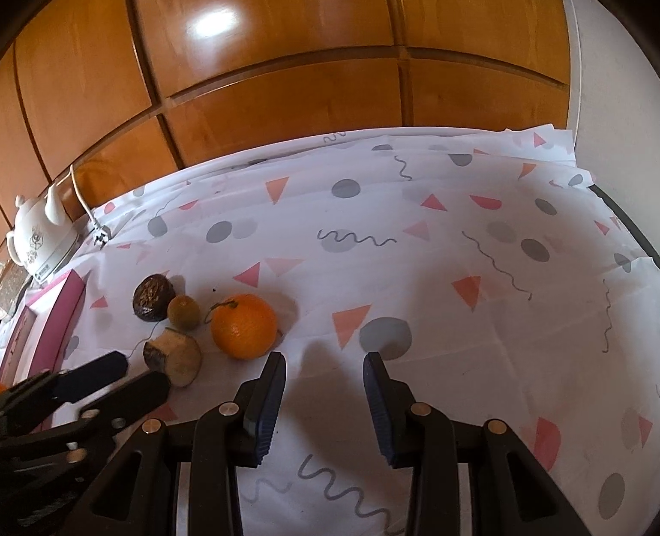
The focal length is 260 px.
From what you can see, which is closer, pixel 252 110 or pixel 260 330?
pixel 260 330

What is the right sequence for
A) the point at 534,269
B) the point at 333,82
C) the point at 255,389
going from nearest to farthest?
the point at 255,389 < the point at 534,269 < the point at 333,82

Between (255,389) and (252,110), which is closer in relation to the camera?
(255,389)

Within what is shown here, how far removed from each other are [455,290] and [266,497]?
0.165m

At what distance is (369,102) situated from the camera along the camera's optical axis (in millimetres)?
340

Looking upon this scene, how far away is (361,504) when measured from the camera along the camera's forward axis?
81 millimetres

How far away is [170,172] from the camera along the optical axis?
15.27 inches

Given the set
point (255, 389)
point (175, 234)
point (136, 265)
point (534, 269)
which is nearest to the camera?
point (255, 389)

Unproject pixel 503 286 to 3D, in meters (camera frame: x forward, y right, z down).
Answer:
(0.158, 0.123, 0.011)

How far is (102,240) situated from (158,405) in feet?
1.214

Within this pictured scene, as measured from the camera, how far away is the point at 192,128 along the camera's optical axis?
13.54 inches

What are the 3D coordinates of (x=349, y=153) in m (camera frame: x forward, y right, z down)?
(0.334, 0.027, -0.156)

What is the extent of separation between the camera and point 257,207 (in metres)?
0.271

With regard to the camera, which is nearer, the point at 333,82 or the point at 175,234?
the point at 175,234

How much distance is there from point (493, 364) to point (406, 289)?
0.246 ft

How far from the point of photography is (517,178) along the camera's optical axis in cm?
25.1

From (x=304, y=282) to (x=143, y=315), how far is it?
0.133m

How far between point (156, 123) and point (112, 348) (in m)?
0.368

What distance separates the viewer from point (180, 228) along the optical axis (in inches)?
10.73

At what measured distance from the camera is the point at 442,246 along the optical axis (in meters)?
0.196

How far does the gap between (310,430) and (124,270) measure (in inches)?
10.67

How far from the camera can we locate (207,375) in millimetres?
140

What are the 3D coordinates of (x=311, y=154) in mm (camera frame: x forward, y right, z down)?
(347, -25, -160)
